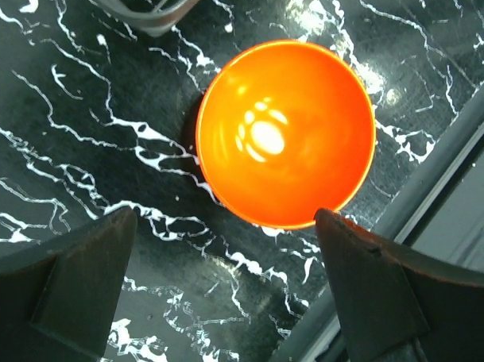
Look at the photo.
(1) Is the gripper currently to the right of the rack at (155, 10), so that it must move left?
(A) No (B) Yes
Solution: (B) Yes
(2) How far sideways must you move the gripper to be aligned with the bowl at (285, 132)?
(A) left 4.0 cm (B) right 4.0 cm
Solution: (B) right 4.0 cm
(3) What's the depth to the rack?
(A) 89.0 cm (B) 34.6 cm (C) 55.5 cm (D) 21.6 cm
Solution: (D) 21.6 cm
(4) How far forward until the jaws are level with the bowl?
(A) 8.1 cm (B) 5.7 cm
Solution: (A) 8.1 cm
